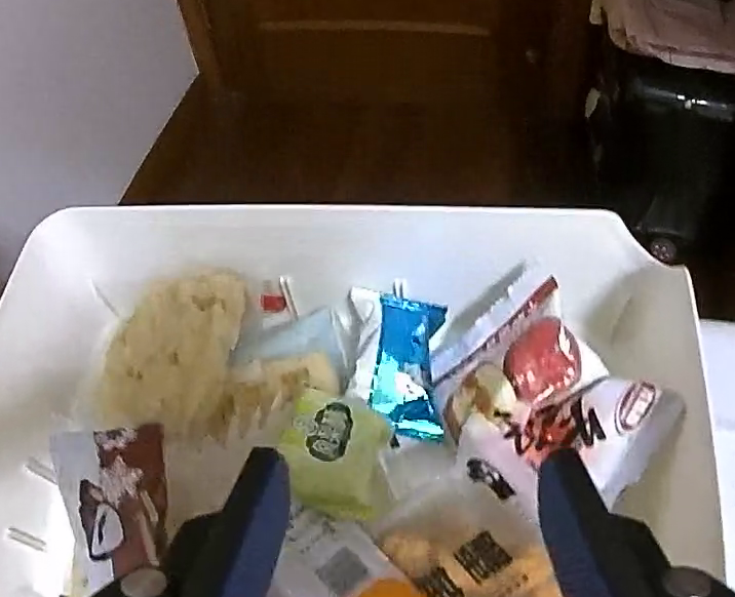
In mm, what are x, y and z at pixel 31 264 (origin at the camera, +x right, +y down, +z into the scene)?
(-170, -17, 285)

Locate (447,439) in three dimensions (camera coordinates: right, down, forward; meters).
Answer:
(0.035, 0.064, 0.277)

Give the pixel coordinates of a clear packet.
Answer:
[345, 573]

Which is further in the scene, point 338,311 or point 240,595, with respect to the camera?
point 338,311

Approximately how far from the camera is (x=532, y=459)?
0.821 ft

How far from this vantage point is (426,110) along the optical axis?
140.6 centimetres

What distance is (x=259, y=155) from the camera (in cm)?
138.6

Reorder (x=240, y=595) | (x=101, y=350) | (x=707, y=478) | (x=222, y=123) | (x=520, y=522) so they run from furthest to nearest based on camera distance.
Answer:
(x=222, y=123)
(x=101, y=350)
(x=520, y=522)
(x=707, y=478)
(x=240, y=595)

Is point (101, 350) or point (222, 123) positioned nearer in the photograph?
point (101, 350)

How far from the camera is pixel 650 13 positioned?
80.0cm

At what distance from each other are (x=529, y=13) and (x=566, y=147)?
304mm

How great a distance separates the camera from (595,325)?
12.17 inches

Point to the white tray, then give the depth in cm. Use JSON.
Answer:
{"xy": [668, 312], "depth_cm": 24.5}

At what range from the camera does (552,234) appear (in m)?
0.269

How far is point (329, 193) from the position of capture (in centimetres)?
130.1

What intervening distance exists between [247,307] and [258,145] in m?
1.161

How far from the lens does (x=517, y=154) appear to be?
1.300 metres

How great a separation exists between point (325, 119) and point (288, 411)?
1.247m

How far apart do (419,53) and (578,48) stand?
0.356 metres
